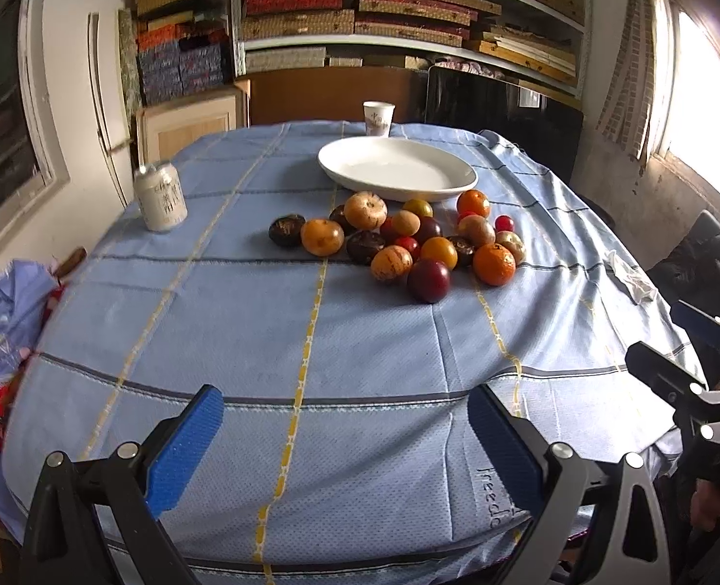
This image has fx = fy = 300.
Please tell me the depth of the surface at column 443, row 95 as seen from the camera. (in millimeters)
1169 mm

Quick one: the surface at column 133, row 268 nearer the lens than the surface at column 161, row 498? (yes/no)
no

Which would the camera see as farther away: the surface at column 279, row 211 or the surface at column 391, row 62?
the surface at column 391, row 62

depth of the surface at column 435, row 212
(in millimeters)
394 mm

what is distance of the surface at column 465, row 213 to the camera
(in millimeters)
358 mm

